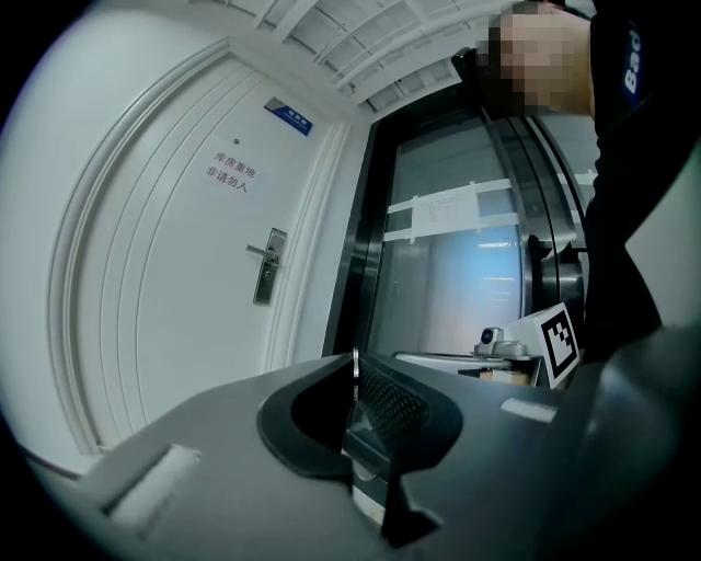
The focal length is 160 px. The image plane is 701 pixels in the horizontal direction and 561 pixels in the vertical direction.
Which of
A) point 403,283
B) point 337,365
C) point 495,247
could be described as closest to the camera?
point 337,365

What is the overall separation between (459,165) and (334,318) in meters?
1.103

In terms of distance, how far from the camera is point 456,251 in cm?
66.7

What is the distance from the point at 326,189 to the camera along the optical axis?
0.831 meters

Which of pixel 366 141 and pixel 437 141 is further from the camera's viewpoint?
pixel 366 141

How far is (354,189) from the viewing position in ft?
3.359

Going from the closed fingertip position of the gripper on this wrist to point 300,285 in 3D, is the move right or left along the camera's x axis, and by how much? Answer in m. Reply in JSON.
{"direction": "left", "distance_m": 0.242}

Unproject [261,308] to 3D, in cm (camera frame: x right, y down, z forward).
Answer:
(-38.6, 13.0, 64.5)

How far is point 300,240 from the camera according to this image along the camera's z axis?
0.742 m

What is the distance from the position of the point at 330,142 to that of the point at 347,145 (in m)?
0.181

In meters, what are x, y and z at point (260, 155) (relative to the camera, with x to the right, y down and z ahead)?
(-0.422, -0.566, 0.598)

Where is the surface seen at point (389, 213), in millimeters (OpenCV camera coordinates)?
(233, -405, 976)

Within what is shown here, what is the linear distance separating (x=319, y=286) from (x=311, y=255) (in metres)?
0.162

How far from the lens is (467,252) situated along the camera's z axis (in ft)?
2.081

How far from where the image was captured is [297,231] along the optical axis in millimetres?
735

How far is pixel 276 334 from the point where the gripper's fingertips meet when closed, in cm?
66.2

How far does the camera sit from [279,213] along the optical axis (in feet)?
2.294

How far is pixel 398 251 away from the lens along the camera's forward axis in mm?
870

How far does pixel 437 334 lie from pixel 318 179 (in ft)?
3.152

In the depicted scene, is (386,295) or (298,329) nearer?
(298,329)

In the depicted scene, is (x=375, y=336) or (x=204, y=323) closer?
(x=204, y=323)

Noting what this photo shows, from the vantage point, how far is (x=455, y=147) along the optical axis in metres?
0.771

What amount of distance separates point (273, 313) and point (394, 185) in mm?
1054

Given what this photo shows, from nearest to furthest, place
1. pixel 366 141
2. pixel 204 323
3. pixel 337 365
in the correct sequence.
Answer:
pixel 337 365, pixel 204 323, pixel 366 141

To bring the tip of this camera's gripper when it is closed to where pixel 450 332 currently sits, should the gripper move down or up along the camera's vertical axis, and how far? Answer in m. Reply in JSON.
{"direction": "down", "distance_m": 0.172}

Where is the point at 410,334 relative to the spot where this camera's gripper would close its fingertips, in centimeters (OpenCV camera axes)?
(25.9, 20.8, 60.2)

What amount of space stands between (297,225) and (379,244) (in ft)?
1.566
